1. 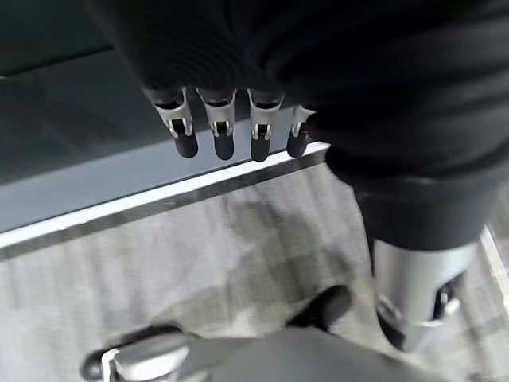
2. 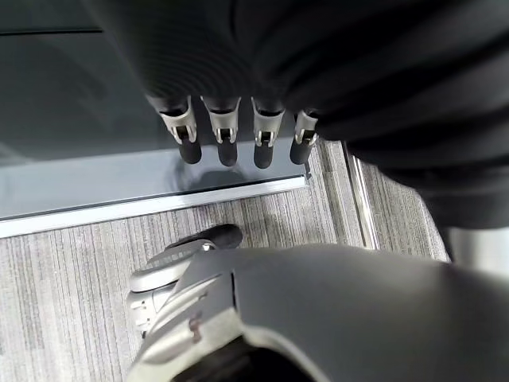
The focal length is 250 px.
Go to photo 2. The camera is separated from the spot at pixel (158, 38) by 65 millimetres.
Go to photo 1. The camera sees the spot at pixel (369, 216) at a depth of 79 millimetres.
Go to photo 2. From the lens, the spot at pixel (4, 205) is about 376 millimetres away.
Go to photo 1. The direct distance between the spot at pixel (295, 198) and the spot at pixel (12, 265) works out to 676 millimetres.
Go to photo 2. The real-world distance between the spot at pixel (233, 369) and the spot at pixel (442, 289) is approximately 67 millimetres.
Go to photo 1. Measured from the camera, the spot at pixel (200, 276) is 578 millimetres away.
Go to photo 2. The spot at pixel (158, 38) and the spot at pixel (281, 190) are 432 millimetres apart.
